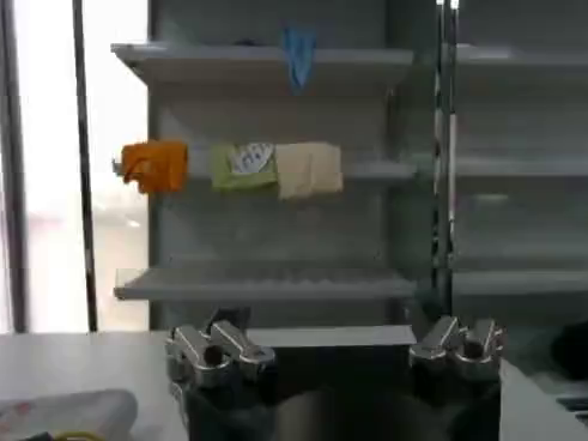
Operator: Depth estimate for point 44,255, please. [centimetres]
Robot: roughly 179.0 centimetres
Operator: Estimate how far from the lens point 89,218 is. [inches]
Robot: roughly 42.5 inches
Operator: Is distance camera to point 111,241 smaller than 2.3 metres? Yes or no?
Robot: yes
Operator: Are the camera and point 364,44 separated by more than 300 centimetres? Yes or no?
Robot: no
